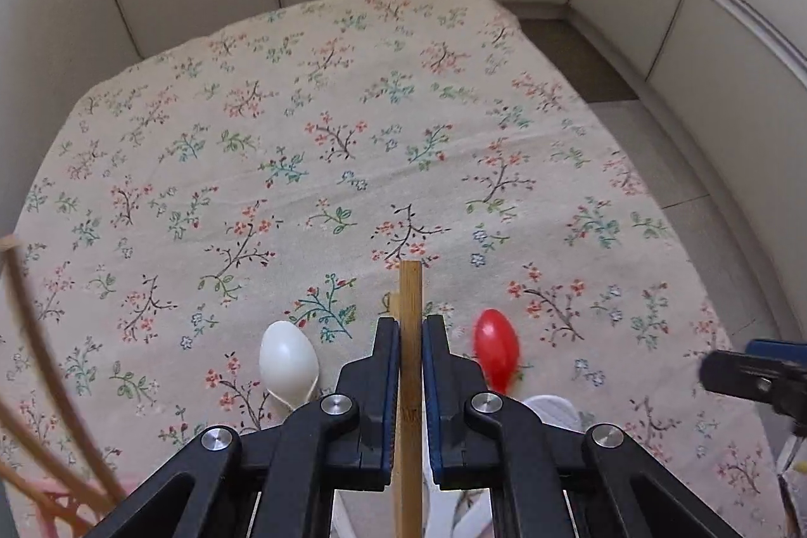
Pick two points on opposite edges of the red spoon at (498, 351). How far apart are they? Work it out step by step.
Physical span ≈ 2.6 cm
Endpoints: (474, 351), (519, 351)
Span in pixels = 519 − 474 = 45 px
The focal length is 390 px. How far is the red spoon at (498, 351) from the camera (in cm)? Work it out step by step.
Distance from the camera = focal length × physical span / span in pixels = 390 × 2.6 / 45 = 22.5 cm
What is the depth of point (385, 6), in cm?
41.8
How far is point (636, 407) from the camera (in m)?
0.202
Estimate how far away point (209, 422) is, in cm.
19.3
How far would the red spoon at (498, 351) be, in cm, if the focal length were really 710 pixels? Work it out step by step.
Distance from the camera = focal length × physical span / span in pixels = 710 × 2.6 / 45 = 41.0 cm
